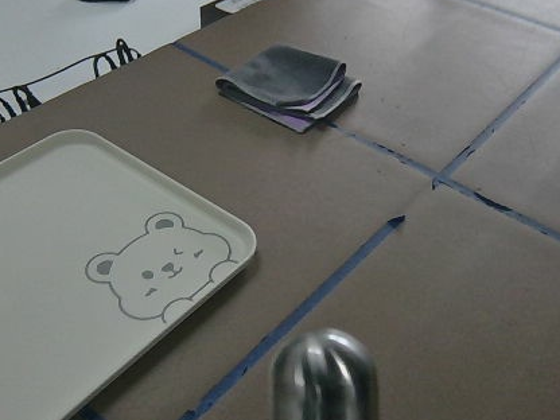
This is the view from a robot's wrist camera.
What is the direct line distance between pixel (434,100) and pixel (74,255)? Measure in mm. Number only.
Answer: 441
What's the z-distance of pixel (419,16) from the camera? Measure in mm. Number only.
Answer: 893
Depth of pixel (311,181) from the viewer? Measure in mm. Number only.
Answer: 621
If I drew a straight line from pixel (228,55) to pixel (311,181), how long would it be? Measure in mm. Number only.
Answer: 260
